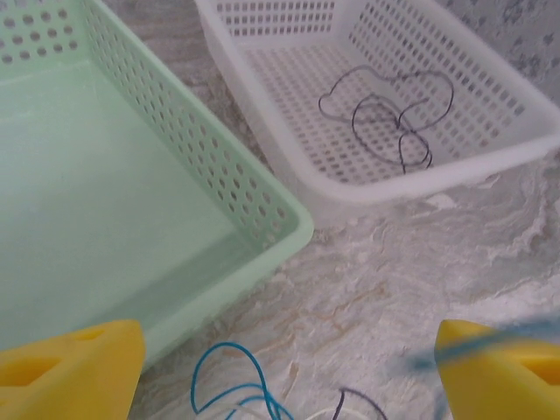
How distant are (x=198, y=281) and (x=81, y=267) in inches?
3.27

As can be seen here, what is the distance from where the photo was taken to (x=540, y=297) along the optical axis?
0.311m

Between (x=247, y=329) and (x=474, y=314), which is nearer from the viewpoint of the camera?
(x=247, y=329)

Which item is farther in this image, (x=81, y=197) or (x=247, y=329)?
(x=81, y=197)

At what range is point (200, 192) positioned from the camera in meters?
0.299

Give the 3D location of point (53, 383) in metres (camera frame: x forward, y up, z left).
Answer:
(0.061, -0.031, 0.042)

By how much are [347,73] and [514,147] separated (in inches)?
9.79

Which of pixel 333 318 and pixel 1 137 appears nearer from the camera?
pixel 333 318

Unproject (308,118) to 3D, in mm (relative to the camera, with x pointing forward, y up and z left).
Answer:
(380, 102, -27)

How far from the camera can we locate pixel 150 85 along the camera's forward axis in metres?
0.285

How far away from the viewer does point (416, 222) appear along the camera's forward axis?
33.3cm

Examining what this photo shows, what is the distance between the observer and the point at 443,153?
14.87 inches

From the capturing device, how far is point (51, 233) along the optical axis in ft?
0.834

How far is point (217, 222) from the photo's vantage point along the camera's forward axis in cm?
28.6

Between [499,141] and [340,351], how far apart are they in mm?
252

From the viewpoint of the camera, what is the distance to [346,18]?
0.467 metres

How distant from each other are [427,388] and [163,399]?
183mm
